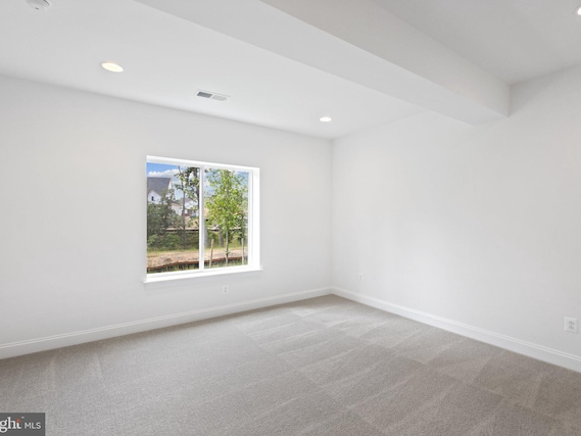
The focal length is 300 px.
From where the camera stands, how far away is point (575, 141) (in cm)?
259

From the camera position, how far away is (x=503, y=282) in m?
3.06

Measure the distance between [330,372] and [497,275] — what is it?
2.03 meters

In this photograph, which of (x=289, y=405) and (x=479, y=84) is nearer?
(x=289, y=405)

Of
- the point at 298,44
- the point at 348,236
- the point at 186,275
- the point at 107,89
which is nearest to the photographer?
the point at 298,44

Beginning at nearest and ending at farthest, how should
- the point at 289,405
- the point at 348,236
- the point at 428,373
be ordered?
the point at 289,405 → the point at 428,373 → the point at 348,236

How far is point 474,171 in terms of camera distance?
330 cm

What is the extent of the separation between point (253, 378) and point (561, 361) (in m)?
2.75

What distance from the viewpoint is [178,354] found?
299 centimetres

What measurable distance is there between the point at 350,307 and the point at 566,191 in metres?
2.84

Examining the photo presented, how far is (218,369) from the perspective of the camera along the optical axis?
107 inches

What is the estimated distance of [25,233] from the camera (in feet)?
9.95

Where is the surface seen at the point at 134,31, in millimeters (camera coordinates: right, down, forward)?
(-1095, -1315, 2177)

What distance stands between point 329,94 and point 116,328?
3.47 m

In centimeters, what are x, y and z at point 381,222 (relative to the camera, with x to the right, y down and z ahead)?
(133, 6, 438)

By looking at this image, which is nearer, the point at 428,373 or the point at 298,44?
the point at 298,44

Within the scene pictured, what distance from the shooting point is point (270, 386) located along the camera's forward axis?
2416mm

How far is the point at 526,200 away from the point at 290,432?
2930 millimetres

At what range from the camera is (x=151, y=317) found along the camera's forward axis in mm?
3668

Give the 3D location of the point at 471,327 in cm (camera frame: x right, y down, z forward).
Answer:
(202, 122, 331)

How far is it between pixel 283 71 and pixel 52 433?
10.2 feet

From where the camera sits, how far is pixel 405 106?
3592 millimetres

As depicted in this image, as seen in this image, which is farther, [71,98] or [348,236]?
[348,236]
